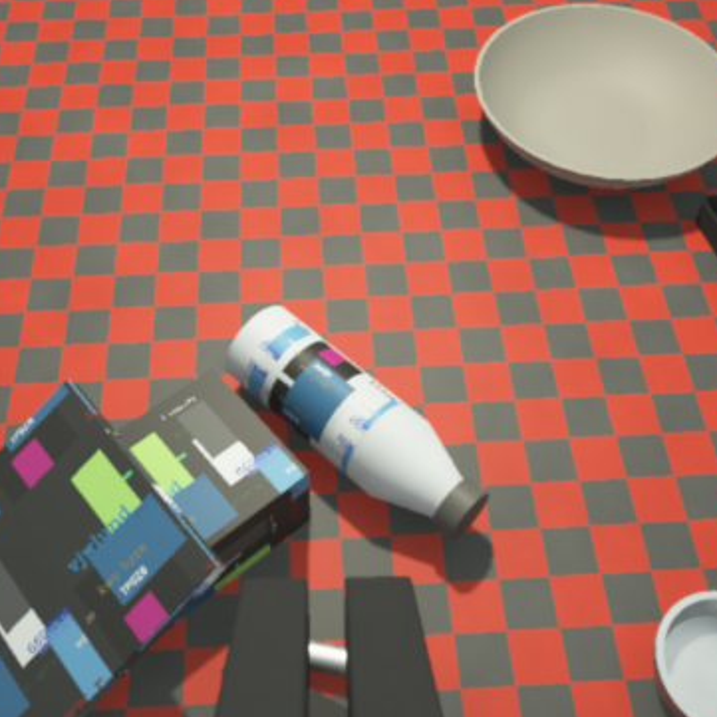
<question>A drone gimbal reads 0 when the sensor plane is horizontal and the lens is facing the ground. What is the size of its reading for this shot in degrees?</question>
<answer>34</answer>
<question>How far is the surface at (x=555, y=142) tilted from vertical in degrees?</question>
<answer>89</answer>
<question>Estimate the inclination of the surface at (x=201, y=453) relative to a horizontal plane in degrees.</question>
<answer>0</answer>
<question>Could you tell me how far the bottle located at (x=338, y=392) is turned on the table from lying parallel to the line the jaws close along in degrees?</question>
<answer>45</answer>
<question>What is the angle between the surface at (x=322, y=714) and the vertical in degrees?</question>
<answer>90</answer>
